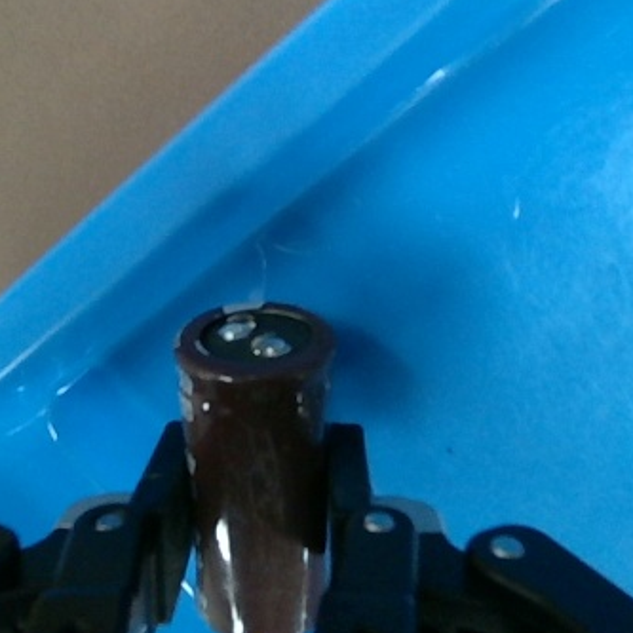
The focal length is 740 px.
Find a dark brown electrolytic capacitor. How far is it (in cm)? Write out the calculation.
Pixel: (253, 365)
Opposite edges: (192, 474), (324, 474)
Span in pixels = 324 - 192 = 132 px
Real span ≈ 2.4 cm
Depth = focal length * real span / span in pixels = 740 * 2.4 / 132 = 13.5 cm
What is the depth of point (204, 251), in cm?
15.8
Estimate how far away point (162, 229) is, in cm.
13.3
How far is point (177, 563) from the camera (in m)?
0.135
